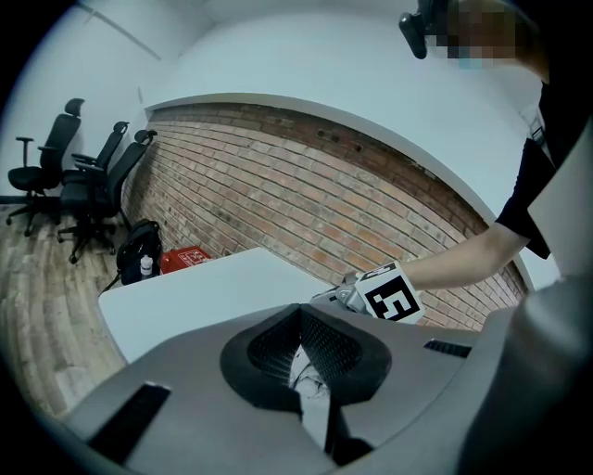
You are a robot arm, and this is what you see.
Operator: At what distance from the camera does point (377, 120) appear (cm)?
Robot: 40.0
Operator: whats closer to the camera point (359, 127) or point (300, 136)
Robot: point (359, 127)
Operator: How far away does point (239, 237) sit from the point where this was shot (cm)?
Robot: 68.9
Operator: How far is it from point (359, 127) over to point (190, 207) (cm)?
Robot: 102.1
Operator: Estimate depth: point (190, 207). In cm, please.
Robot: 75.6
